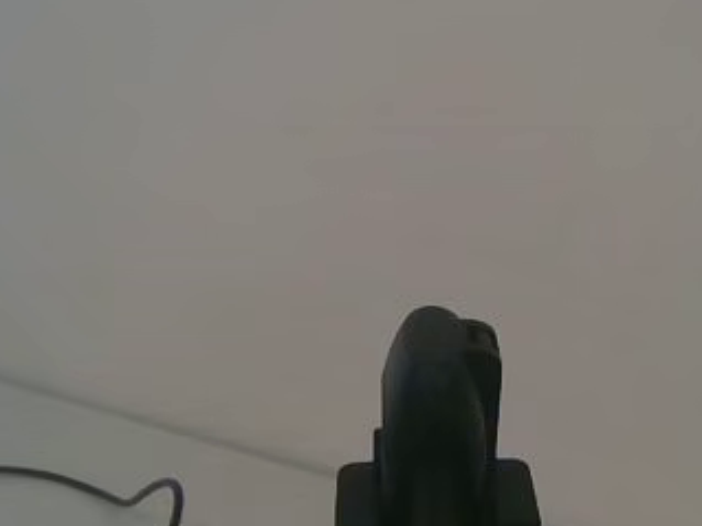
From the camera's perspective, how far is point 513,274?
45.6 cm

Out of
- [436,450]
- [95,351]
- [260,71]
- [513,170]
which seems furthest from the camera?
[95,351]

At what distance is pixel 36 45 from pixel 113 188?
9.9 centimetres

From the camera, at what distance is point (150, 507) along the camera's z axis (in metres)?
0.545

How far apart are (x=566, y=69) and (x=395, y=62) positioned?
0.090 metres

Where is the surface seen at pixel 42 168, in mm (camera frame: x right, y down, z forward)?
(-209, -64, 608)

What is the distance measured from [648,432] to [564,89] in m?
0.187

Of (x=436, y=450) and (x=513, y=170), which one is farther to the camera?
(x=513, y=170)

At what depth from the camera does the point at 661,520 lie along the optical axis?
464mm

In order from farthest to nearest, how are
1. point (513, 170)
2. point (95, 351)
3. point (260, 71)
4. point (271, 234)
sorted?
point (95, 351)
point (271, 234)
point (260, 71)
point (513, 170)

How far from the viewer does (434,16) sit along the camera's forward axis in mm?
428

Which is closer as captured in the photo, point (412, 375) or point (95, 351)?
point (412, 375)

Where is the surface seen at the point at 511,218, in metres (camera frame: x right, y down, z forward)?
(0.083, -0.022, 0.446)

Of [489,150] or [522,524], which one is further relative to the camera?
[489,150]

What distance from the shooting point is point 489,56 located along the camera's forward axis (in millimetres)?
421

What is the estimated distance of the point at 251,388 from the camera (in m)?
0.585

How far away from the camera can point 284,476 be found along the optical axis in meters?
0.566

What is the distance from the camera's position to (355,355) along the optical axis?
1.740 ft

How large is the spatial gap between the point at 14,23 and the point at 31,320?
8.89 inches

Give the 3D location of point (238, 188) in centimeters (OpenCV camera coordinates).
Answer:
(-6.7, -4.4, 52.8)

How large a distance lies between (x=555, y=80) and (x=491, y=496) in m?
0.291

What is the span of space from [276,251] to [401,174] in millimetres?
104

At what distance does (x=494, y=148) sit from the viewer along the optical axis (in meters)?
0.436
